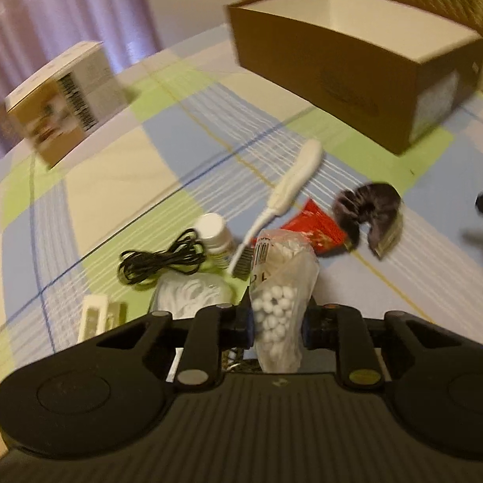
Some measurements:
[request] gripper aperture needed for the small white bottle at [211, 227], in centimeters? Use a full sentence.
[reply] The physical width of the small white bottle at [211, 227] comes out to 2.4 cm.
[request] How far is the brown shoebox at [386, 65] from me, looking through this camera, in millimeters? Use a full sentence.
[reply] Relative to the camera, the brown shoebox at [386, 65] sits at a depth of 237 mm.
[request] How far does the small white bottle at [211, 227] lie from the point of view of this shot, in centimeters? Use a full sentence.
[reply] From where the picture was taken, the small white bottle at [211, 227] is about 21.9 cm away.
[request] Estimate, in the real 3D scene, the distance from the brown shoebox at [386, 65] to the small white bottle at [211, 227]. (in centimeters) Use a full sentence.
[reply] A straight line from the brown shoebox at [386, 65] to the small white bottle at [211, 227] would be 21.7 cm long.
